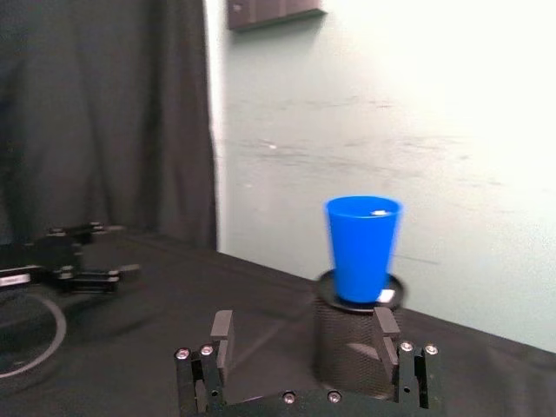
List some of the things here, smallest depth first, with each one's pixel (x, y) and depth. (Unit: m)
- blue plastic cup: [362, 229]; 0.264 m
- black mesh pen holder: [346, 357]; 0.302 m

